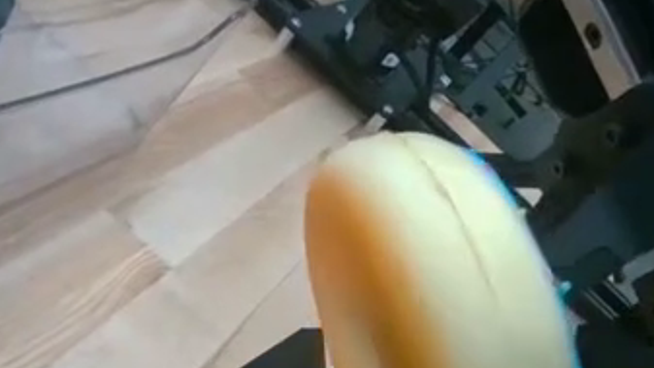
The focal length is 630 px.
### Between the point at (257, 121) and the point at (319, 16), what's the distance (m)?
0.165 m

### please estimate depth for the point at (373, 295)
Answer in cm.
9.0 cm

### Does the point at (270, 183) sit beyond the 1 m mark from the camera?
nope

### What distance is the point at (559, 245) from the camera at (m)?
0.126 m

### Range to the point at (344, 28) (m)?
0.597 m

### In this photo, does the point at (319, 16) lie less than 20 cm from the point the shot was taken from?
nope

